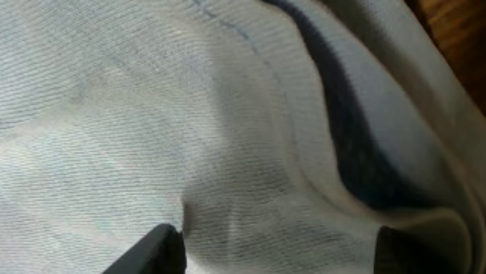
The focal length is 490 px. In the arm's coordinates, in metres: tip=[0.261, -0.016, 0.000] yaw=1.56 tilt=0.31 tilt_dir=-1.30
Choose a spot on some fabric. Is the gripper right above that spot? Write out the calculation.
Fabric: at (169, 66)
Going straight down, the gripper lands at: (288, 222)
Offset right in the image ~ -0.023 m
Offset up in the image ~ 0.032 m
Image right, in the arm's axes = (cos(yaw), sin(yaw)) = (cos(1.56), sin(1.56)) = (0.011, 1.000)
Image up, in the arm's axes = (-sin(yaw), cos(yaw)) = (-1.000, 0.011)
Move = offset right * image right + offset up * image up = -0.023 * (0.011, 1.000) + 0.032 * (-1.000, 0.011) = (-0.032, -0.023) m
New position = tip + move = (0.261, -0.016) + (-0.032, -0.023) = (0.229, -0.039) m
Distance to move = sqrt((-0.032)**2 + (-0.023)**2) = 0.039 m
Lined up (within 0.02 m)? 0.039 >= 0.02, so no
